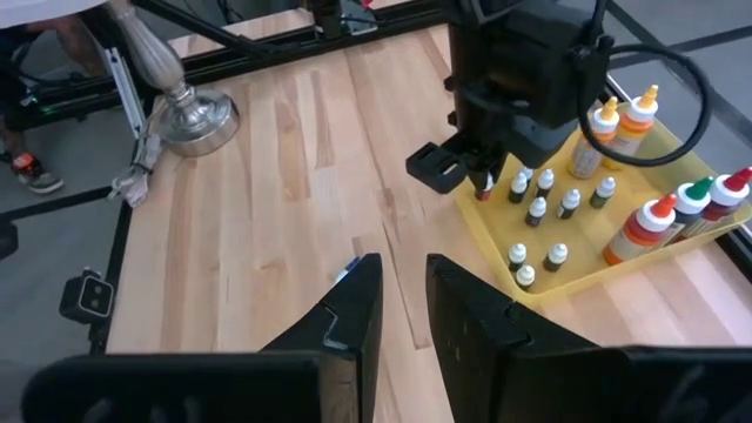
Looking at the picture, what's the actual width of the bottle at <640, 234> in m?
0.034m.
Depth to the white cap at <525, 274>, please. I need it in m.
0.401m.
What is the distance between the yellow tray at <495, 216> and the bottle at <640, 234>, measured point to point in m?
0.159m.
